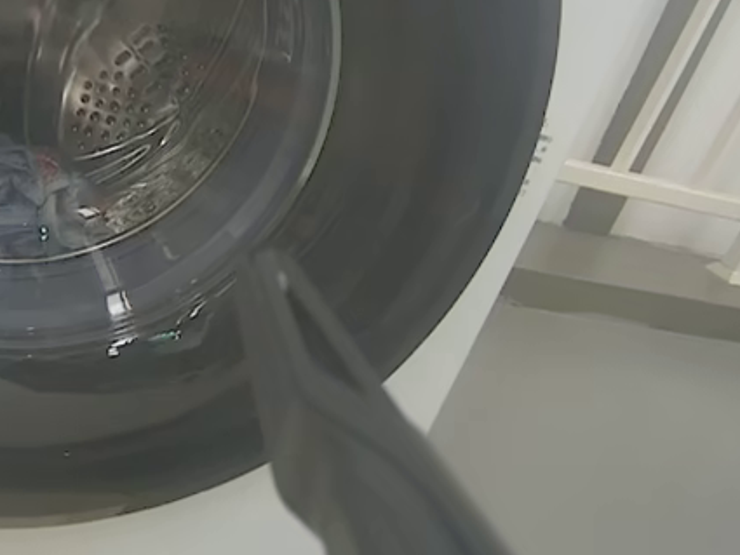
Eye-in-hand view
whether point (119, 423) is farther from the viewer than point (733, 350) nope
whether point (674, 286) is farther from the viewer than point (378, 37) yep
From where this photo was taken, how far away is point (639, 93) (mm)? Tell me briefly. Somewhere near 1746 millimetres.
